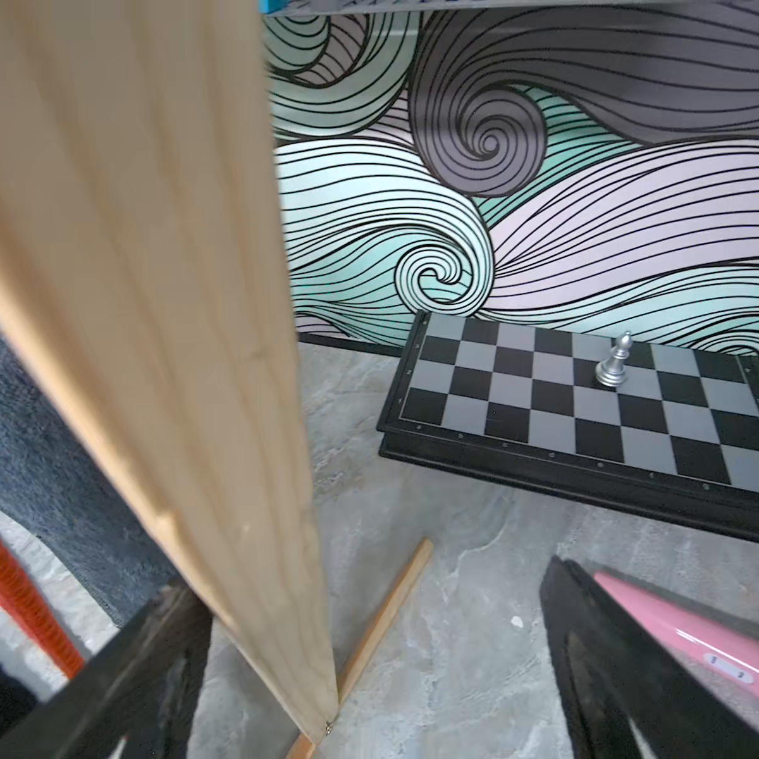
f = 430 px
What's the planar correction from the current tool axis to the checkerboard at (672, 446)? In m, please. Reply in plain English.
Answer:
The alignment correction needed for the checkerboard at (672, 446) in the tool frame is 0.265 metres to the right and 0.133 metres down.
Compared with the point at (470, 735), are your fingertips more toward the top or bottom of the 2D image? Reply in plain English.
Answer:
The fingertips are closer to the top edge than the point at (470, 735).
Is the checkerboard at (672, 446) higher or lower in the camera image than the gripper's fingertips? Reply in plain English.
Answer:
In the camera image, the checkerboard at (672, 446) appears higher than the gripper's fingertips.
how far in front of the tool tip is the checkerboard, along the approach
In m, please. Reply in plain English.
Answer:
Only counting the approach direction, the checkerboard is forward of the fingertip plane by 0.251 metres.
